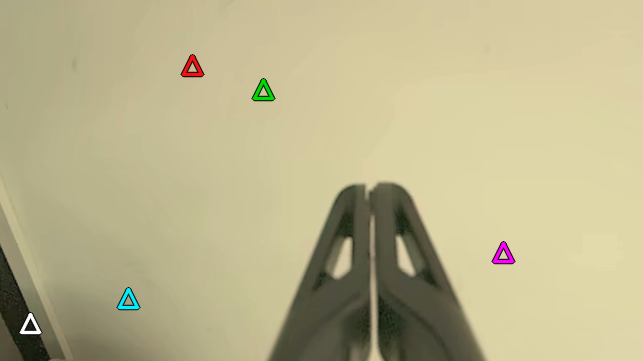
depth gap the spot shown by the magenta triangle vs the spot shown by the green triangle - 9.8cm
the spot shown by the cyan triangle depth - 80.0cm
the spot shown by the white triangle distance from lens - 84.0cm
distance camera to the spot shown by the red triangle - 59.3cm
